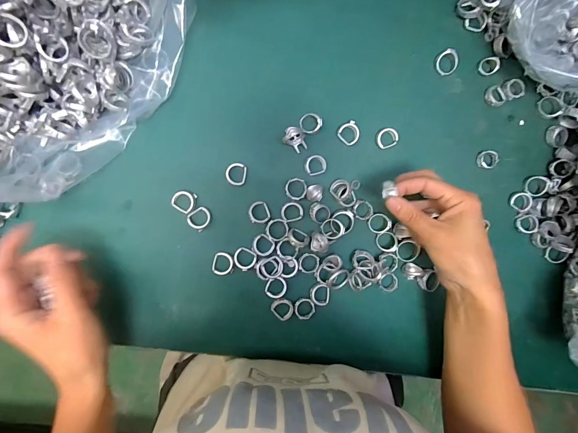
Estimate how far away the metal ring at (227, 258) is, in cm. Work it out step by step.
Opposite edges: (222, 252), (222, 275)
Real size ≈ 2.5 cm
Apparent size = 275 − 252 = 23 px
Focal length ≈ 320 px
Depth = focal length × real size / apparent size = 320 × 2.5 / 23 = 34.8 cm
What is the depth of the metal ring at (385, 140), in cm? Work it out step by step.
Opposite edges: (375, 138), (399, 138)
Real size ≈ 2.7 cm
Apparent size = 399 − 375 = 24 px
Depth = focal length × real size / apparent size = 320 × 2.7 / 24 = 36.0 cm
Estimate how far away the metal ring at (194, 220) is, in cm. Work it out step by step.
Opposite edges: (189, 226), (209, 210)
Real size ≈ 2.8 cm
Apparent size = √((209 − 189)² + (226 − 210)²) = 26 px
Depth = focal length × real size / apparent size = 320 × 2.8 / 26 = 34.5 cm
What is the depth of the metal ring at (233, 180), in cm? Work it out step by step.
Opposite edges: (236, 162), (236, 186)
Real size ≈ 2.6 cm
Apparent size = 186 − 162 = 24 px
Depth = focal length × real size / apparent size = 320 × 2.6 / 24 = 34.7 cm
